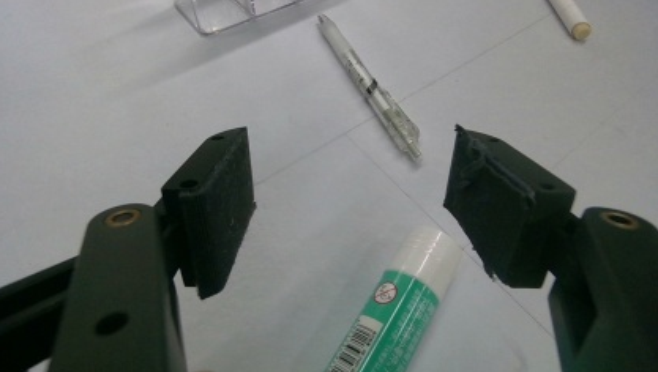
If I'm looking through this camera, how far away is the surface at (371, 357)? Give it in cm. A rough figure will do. Looks like 12 centimeters.
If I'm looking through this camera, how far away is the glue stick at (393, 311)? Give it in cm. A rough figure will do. Looks like 13 centimeters.
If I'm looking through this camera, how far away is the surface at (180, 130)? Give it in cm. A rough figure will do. Looks like 20 centimeters.
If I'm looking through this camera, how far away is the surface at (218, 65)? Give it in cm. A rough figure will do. Looks like 24 centimeters.
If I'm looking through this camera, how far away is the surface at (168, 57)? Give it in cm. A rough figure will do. Looks like 24 centimeters.
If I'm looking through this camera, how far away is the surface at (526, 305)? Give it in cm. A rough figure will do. Looks like 16 centimeters.
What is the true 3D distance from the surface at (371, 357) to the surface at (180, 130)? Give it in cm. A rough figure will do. Straight line: 16 centimeters.
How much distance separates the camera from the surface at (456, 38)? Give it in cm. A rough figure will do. About 26 centimeters from the camera.
